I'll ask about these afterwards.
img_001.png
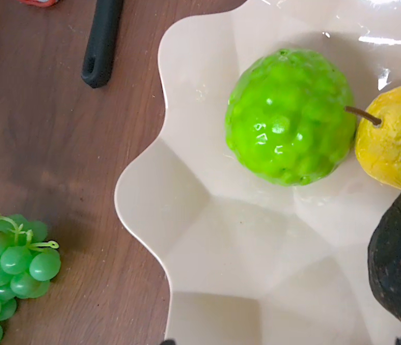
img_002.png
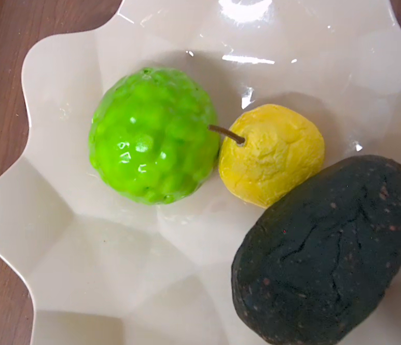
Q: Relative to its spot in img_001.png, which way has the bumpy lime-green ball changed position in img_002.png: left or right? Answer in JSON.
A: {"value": "left"}
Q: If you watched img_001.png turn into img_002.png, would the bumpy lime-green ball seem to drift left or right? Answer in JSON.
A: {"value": "left"}
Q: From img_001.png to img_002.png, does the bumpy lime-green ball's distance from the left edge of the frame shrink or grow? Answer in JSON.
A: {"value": "shrink"}
